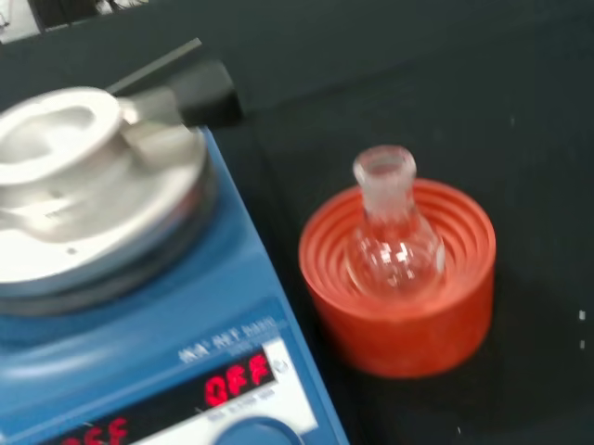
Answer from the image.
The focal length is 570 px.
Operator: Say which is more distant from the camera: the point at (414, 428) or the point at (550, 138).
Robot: The point at (550, 138).
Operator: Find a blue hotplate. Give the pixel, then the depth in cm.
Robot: (138, 306), 26.0 centimetres
